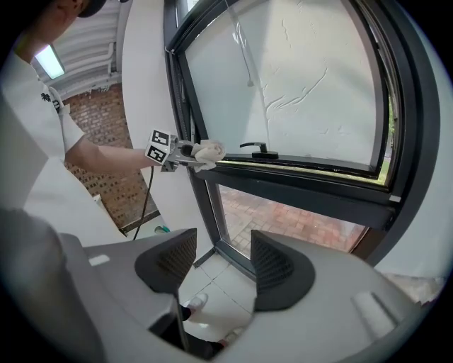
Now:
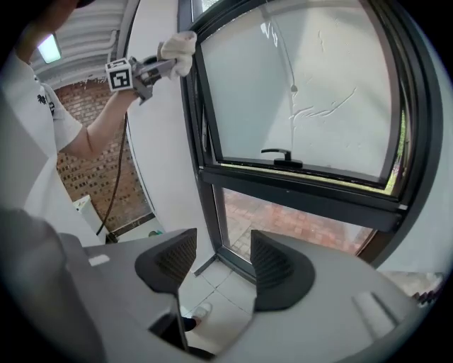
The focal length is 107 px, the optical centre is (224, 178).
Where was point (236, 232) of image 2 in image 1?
[237, 228]
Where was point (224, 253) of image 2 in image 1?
[221, 246]
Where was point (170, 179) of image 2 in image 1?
[166, 176]
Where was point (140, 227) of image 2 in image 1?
[147, 224]
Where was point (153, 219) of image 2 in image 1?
[159, 216]
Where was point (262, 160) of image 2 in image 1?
[243, 154]
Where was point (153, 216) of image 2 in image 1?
[158, 213]
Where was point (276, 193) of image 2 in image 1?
[249, 184]
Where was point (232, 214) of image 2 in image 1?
[234, 210]
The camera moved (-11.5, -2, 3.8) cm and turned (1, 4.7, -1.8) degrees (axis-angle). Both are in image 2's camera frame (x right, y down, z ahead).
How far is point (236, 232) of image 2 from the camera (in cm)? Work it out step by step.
Match in image 1: (237, 228)
Lens distortion: small
Corrected for the turn = (237, 228) rotated by (-1, -4.7, 1.8) degrees = (227, 230)
Parallax in x = 227 − 236 = -9 px, too small to triangulate
Estimated depth ≈ 128.4 cm
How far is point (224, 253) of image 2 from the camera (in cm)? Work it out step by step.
Match in image 1: (221, 246)
Lens distortion: too large to triangulate
Estimated depth ≈ 83.3 cm
